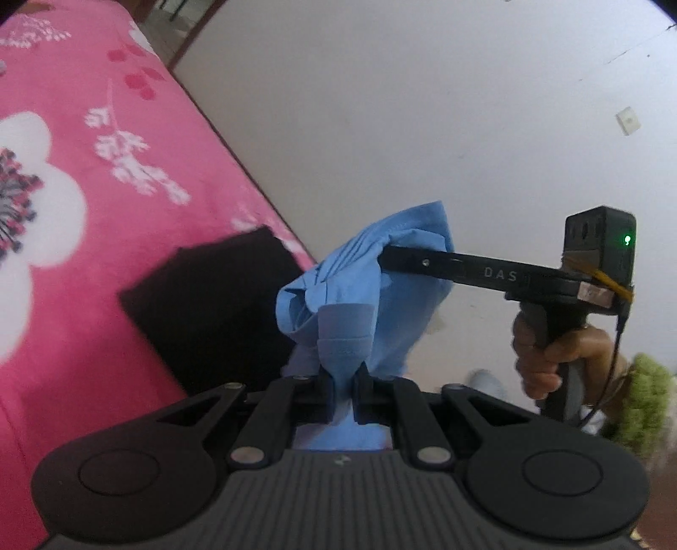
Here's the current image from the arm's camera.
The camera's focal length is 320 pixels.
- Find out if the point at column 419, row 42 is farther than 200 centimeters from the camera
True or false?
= False.
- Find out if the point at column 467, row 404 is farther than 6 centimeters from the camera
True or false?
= True.
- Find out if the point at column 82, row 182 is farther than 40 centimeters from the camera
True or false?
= False.
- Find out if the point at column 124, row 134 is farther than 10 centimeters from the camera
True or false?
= True.
